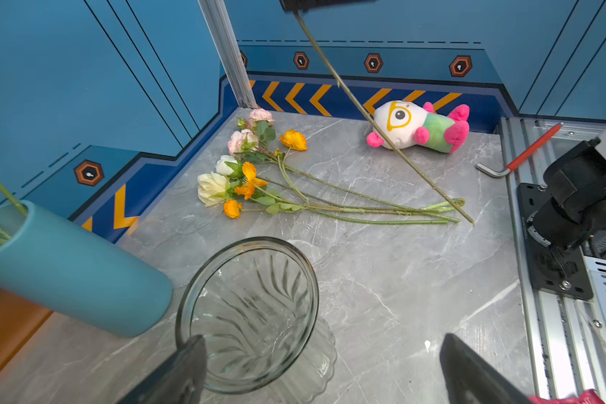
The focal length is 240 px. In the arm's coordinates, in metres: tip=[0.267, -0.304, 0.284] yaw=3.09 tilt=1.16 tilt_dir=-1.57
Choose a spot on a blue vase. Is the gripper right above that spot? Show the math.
Blue vase: at (57, 264)
Where the gripper would land: (347, 401)
Offset right in the picture ≈ -0.293 m
Offset up in the picture ≈ 0.103 m
Picture right, in the arm's axes = (cos(yaw), sin(yaw)) = (cos(3.09), sin(3.09)) = (-0.999, 0.052)
Picture up, in the arm's axes = (-sin(yaw), cos(yaw)) = (-0.052, -0.999)
Move = offset right × picture right + offset up × picture up = -0.293 × (-0.999, 0.052) + 0.103 × (-0.052, -0.999) = (0.287, -0.118) m
New position = tip + move = (0.267, -0.304) + (0.287, -0.118) = (0.554, -0.422) m
Distance to move = √(0.287² + (-0.118)²) = 0.310 m
Lined up (within 0.02 m)? 0.310 ≥ 0.02, so no
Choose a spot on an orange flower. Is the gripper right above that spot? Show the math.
Orange flower: at (245, 190)
Where the gripper would land: (347, 401)
Offset right in the picture ≈ -0.171 m
Offset up in the picture ≈ 0.304 m
Picture right, in the arm's axes = (cos(yaw), sin(yaw)) = (cos(3.09), sin(3.09)) = (-0.999, 0.052)
Picture up, in the arm's axes = (-sin(yaw), cos(yaw)) = (-0.052, -0.999)
Move = offset right × picture right + offset up × picture up = -0.171 × (-0.999, 0.052) + 0.304 × (-0.052, -0.999) = (0.155, -0.313) m
New position = tip + move = (0.267, -0.304) + (0.155, -0.313) = (0.422, -0.617) m
Distance to move = √(0.155² + (-0.313)²) = 0.349 m
Lined up (within 0.02 m)? 0.349 ≥ 0.02, so no
